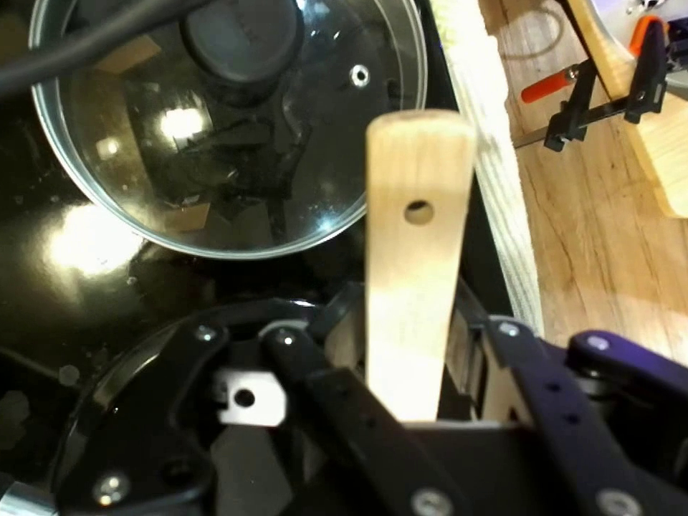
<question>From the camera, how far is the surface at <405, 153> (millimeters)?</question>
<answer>approx. 126 mm</answer>
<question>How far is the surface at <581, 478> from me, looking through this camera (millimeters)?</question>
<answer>approx. 77 mm</answer>
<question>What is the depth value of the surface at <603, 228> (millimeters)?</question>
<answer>approx. 1447 mm</answer>
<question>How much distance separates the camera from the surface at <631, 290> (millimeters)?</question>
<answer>approx. 1457 mm</answer>
